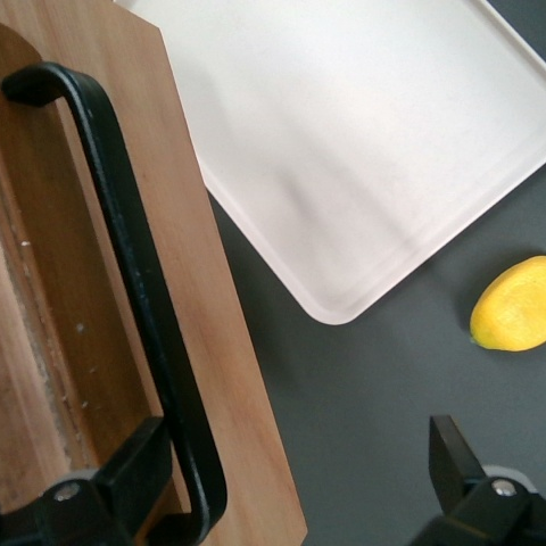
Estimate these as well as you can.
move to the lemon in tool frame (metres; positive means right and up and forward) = (0.154, 0.012, 0.159)
